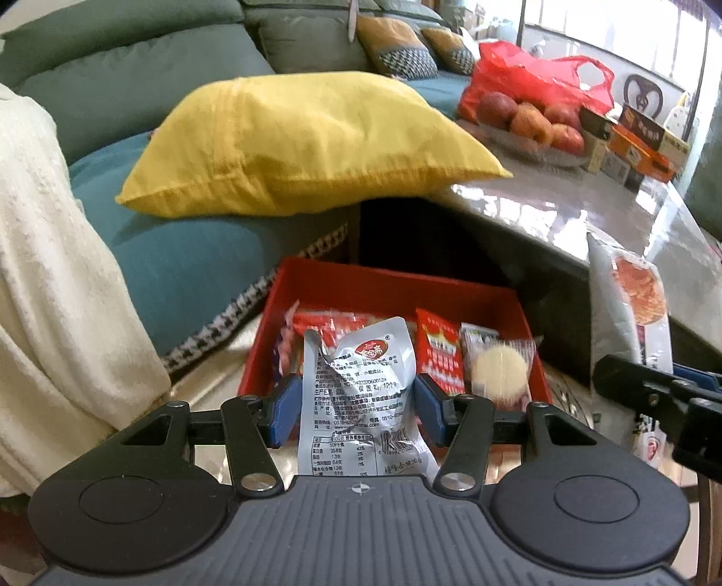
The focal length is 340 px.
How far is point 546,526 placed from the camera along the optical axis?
0.041 meters

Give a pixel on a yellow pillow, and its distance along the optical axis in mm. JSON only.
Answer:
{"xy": [293, 144], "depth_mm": 298}

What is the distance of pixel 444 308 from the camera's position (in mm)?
420

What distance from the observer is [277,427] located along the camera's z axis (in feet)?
0.324

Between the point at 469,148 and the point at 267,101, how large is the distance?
21.9cm

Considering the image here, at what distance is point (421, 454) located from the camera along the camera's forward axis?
13.9 cm

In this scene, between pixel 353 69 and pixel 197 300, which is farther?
pixel 353 69

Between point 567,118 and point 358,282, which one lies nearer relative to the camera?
point 358,282

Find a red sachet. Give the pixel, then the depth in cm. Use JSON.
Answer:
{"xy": [439, 350], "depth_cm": 35.4}

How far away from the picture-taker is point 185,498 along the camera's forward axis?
1.94 inches

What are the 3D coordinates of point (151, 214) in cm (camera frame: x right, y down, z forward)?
(-20.9, -9.0, 28.4)

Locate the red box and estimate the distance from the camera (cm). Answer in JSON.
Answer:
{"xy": [397, 282], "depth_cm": 39.6}

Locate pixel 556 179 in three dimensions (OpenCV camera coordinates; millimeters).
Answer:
(332, -208, 469)

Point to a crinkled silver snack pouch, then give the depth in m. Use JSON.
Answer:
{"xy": [359, 392], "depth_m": 0.145}

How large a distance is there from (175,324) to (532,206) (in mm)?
431

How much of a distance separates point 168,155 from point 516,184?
0.443 m

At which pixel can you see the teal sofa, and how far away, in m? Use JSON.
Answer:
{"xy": [181, 257], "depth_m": 0.288}

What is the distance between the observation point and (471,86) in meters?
0.679

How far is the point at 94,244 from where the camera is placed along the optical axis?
0.723 ft

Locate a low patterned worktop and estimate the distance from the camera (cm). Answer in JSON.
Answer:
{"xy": [553, 198], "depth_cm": 40.8}

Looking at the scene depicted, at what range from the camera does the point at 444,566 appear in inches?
1.47

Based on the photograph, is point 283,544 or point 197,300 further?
point 197,300

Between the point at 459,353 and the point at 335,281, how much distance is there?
16.6 centimetres
